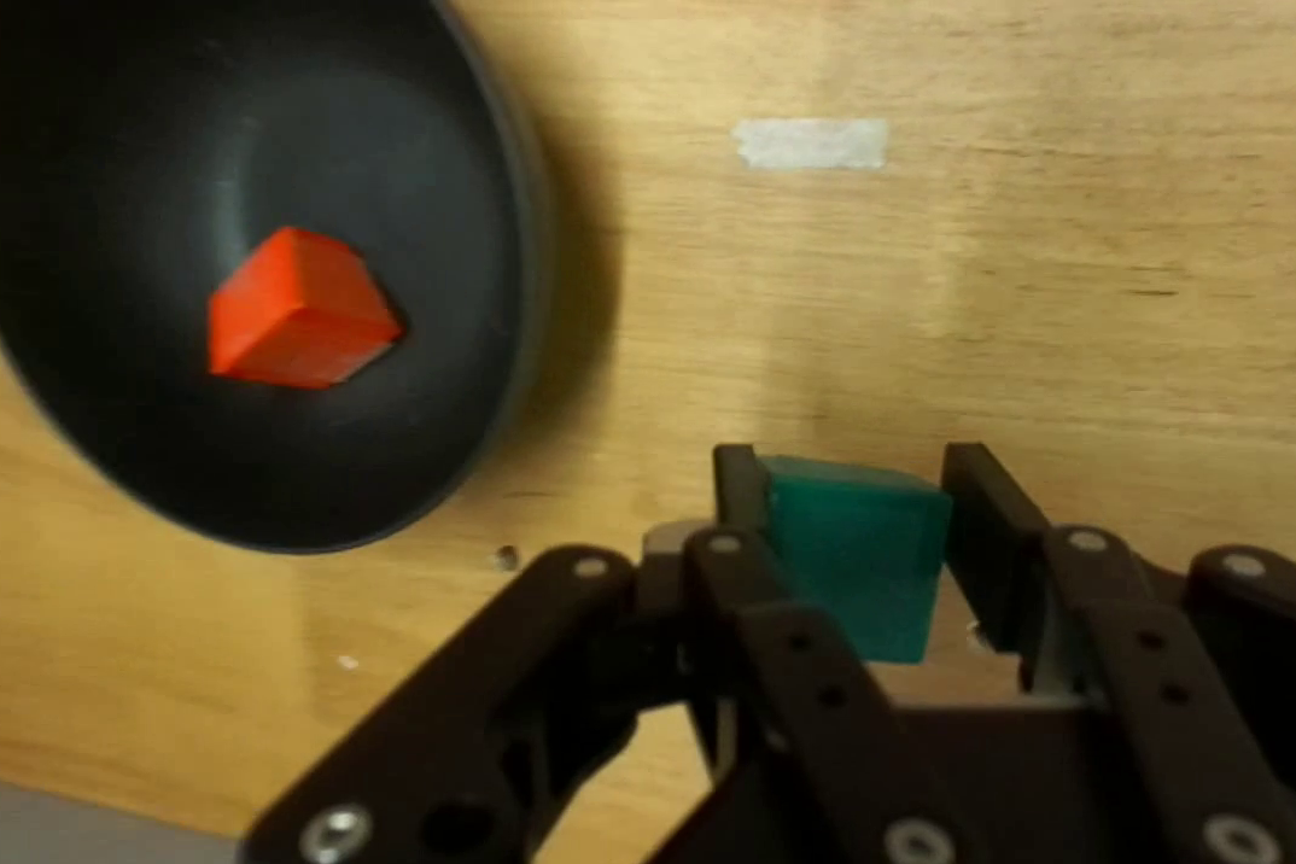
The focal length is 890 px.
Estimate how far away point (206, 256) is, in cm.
28.4
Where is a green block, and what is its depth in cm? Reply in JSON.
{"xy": [854, 517], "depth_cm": 15.5}
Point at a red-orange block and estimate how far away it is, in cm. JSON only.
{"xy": [302, 324], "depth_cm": 24.9}
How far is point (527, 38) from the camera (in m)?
0.256
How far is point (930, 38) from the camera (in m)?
0.229
